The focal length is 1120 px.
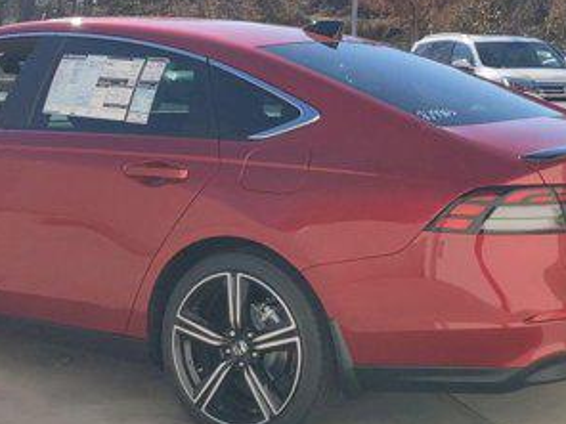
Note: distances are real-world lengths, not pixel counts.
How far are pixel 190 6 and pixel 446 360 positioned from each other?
32.1 meters

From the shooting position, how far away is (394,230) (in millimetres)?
3800

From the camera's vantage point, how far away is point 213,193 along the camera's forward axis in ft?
13.4

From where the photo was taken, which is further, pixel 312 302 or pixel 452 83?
pixel 452 83

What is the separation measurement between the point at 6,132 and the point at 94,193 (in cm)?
58

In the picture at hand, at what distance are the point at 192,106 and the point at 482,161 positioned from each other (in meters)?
1.19

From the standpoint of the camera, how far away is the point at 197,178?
414 cm

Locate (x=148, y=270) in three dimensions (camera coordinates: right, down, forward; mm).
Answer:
(-518, 224, 4282)

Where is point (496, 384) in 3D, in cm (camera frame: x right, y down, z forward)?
(71, 58, 380)

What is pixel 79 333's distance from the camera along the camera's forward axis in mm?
4523

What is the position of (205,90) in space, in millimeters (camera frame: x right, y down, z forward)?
(-301, -471, 4325)

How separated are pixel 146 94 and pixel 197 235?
2.24ft

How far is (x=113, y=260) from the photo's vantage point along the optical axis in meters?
4.36

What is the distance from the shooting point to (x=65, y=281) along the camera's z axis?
4.49 m

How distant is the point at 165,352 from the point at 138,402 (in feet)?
1.60

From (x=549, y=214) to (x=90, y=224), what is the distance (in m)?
1.76

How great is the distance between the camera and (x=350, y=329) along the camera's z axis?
3902 mm

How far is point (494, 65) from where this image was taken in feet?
59.3

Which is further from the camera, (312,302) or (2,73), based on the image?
(2,73)

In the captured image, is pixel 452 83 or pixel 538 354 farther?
pixel 452 83

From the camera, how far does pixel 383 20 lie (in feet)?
107
